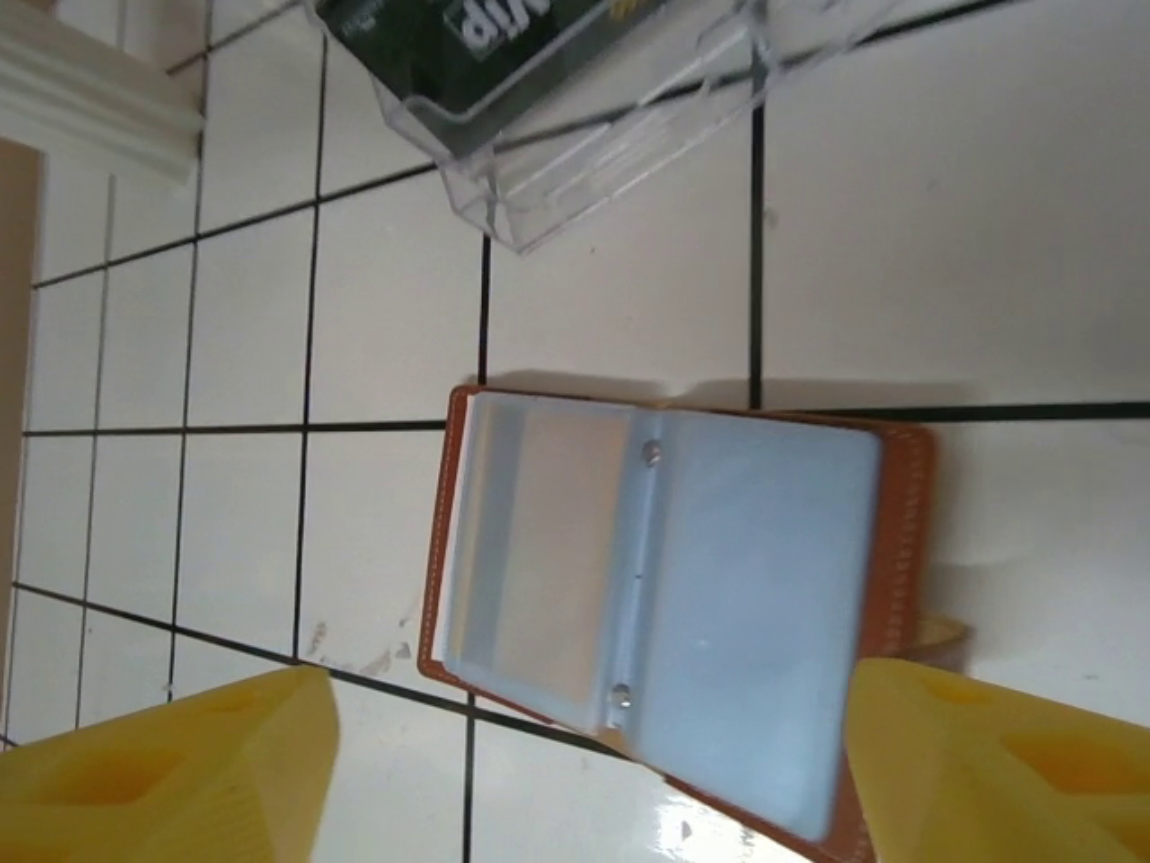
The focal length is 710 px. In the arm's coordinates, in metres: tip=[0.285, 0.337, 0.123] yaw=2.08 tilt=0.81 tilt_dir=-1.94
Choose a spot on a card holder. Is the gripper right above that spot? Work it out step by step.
Card holder: pixel (755, 576)
Going straight down, the gripper lands at: (812, 619)
Gap right in the image ≈ -0.014 m
Gap up in the image ≈ 0.010 m
Image right, in the arm's axes = (cos(yaw), sin(yaw)) = (cos(2.08), sin(2.08)) = (-0.487, 0.873)
Image up, in the arm's axes = (-sin(yaw), cos(yaw)) = (-0.873, -0.487)
Move = gap right * image right + gap up * image up = -0.014 * (-0.487, 0.873) + 0.010 * (-0.873, -0.487) = (-0.002, -0.017) m
Target = tip + move = (0.285, 0.337) + (-0.002, -0.017) = (0.283, 0.320) m
Length of the move = sqrt((-0.002)^2 + (-0.017)^2) = 0.017 m
Lined up (within 0.02 m)? 0.017 < 0.02, so yes
